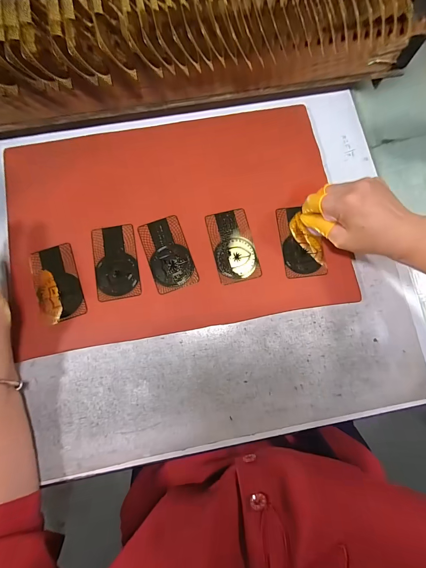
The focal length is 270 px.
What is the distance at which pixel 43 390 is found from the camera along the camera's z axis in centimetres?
29.1

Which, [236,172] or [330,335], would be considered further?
[236,172]

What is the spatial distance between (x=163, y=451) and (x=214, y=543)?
12.3cm

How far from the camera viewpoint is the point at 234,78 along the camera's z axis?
33.1 centimetres

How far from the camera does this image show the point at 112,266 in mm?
310

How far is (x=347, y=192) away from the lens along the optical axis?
0.267m

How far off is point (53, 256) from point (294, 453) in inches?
12.38

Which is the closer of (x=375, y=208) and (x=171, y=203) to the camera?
(x=375, y=208)

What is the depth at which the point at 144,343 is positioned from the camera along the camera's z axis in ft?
0.997

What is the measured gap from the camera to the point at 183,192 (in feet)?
1.097

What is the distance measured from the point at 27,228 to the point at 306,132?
0.362 meters

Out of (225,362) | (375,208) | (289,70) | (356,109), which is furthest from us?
(356,109)

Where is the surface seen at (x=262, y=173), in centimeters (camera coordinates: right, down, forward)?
(6.1, -13.8, 34.2)

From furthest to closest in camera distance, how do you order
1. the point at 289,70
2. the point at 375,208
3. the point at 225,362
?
the point at 289,70 → the point at 225,362 → the point at 375,208

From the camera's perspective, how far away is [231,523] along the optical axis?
0.187 meters

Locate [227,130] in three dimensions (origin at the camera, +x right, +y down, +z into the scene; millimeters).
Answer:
(19, -205, 366)

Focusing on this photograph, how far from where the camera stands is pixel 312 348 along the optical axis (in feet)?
1.004

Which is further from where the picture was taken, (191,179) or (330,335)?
(191,179)

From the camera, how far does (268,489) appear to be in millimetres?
205

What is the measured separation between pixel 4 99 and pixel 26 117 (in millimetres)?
29

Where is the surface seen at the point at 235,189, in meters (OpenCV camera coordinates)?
(0.028, -0.115, 0.335)

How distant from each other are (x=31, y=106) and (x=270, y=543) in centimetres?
46.0

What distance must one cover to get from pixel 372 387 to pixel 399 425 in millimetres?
997
